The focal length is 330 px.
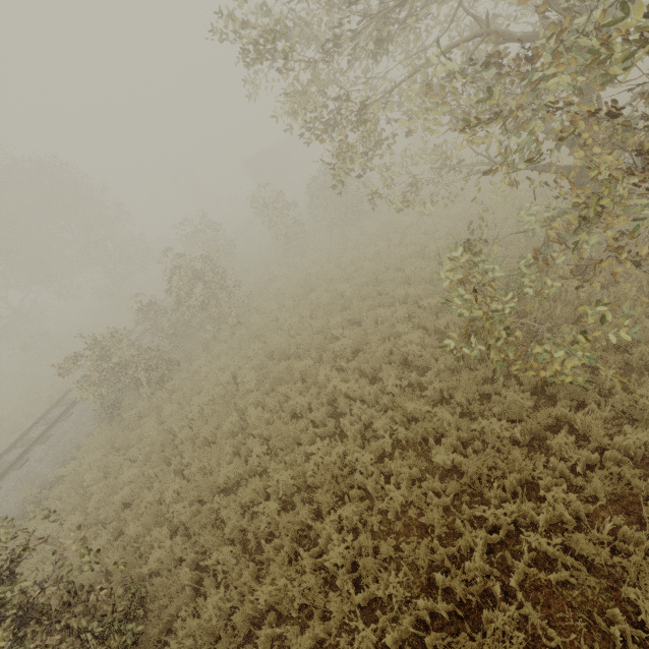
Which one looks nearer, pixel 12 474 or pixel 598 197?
pixel 598 197

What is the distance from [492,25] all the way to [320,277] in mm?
9348

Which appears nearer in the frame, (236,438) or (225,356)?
(236,438)

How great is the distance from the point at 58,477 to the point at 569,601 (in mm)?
13978

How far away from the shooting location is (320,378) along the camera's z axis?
905 centimetres

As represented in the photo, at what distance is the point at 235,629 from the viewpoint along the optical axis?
5566mm

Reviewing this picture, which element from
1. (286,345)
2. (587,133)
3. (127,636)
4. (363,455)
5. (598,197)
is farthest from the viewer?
(286,345)

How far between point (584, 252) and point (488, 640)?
5.86 m

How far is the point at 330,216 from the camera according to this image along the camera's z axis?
2130 centimetres

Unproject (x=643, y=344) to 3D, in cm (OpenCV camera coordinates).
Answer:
(609, 38, 622)

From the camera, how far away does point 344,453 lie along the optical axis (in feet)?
24.6

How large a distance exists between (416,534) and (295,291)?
1084 cm

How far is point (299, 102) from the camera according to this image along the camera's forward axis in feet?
20.1

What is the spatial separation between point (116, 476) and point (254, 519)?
6174 millimetres

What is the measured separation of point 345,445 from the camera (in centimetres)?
723

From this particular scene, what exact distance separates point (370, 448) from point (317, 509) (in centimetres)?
163

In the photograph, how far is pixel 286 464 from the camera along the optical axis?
7.90 meters

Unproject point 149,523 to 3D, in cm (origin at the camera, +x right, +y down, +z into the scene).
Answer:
(-401, 454, 743)

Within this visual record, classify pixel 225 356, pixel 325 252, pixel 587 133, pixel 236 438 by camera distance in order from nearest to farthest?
pixel 587 133
pixel 236 438
pixel 225 356
pixel 325 252

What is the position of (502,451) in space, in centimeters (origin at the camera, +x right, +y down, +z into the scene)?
(331, 236, 607)

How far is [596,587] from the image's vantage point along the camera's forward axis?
13.2 ft

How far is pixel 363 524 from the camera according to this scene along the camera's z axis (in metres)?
6.08

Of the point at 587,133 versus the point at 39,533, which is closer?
the point at 587,133
